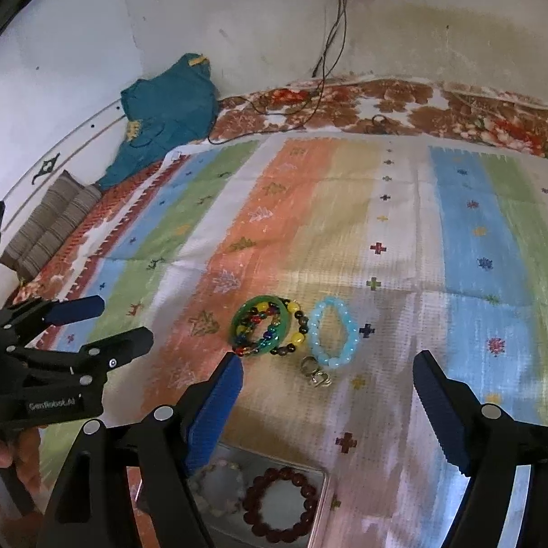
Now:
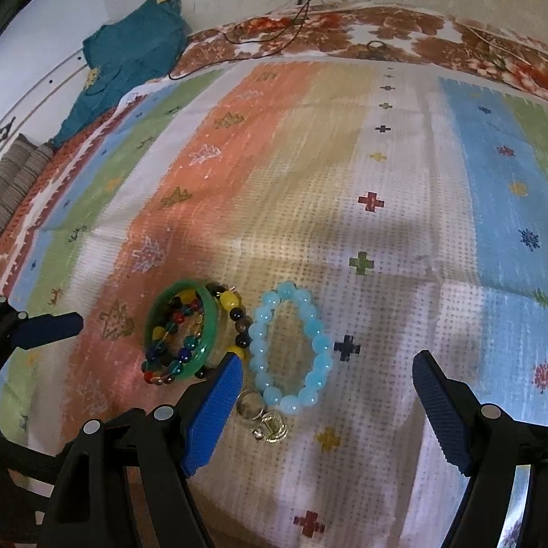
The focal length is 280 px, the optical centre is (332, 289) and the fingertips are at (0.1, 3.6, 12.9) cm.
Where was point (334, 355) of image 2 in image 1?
[359, 335]
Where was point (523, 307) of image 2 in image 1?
[476, 304]
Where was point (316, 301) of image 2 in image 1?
[348, 306]
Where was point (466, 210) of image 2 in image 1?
[439, 250]
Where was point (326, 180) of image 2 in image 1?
[350, 235]
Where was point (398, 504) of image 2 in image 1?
[403, 418]
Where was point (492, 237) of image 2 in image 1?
[456, 266]
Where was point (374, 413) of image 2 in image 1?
[384, 365]
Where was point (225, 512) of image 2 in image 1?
[286, 442]
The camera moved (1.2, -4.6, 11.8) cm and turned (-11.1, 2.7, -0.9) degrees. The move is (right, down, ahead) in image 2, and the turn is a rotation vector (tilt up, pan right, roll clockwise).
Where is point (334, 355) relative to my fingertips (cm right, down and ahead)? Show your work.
Same point in image 1: (359, 335)
Lens distortion: small
Corrected for the turn = (359, 335) rotated by (11.1, -2.7, 0.9) degrees = (345, 281)
Shift in y = 281 - 355 = -74 px
Pixels from centre = 281 - 289 = -8 px
Depth = (focal length * move down - pixels from centre * move ahead) / shift = (280 * (-4.6) - (-8) * 11.8) / (-74) = (-1288 - (-94.4)) / (-74) = -1193.6 / (-74) = 16.1 cm
Right of the camera = (x - centre x) * depth / focal length = (334 - 332) * 16.1 / 280 = 0.1 cm
Down from the camera = (y - centre y) * depth / focal length = (355 - 289) * 16.1 / 280 = 3.8 cm
From the fingertips = (right, down, depth) - fingertips = (0.1, 3.8, 16.1) - (0.1, 3.6, 12.9) = (0.0, 0.2, 3.2) cm
Between the fingers? no
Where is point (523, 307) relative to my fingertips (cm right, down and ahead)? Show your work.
Same point in image 1: (476, 304)
Lens distortion: too large to triangulate
Estimated depth ≈ 15.8 cm
Right of the camera ≈ 13.0 cm
Down from the camera ≈ 1.3 cm
From the fingertips = (right, down, depth) - fingertips = (13.0, 1.3, 15.8) - (0.1, 3.6, 12.9) = (12.9, -2.3, 2.9) cm
Between the fingers? no
